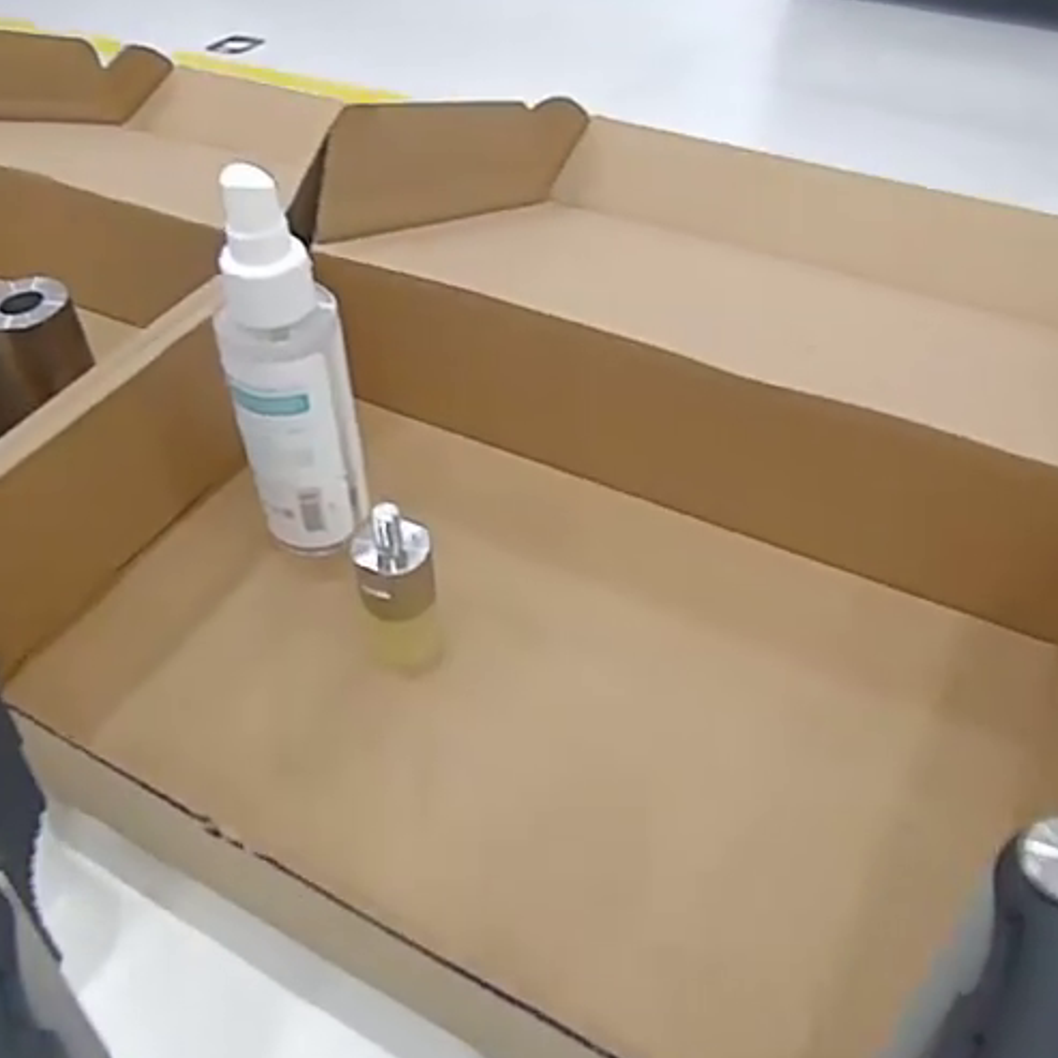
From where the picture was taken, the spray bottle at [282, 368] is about 12.7 inches away.
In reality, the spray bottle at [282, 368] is 1.5 inches wide.
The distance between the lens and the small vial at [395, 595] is 12.9 inches.
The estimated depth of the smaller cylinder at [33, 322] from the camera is 14.5 inches.
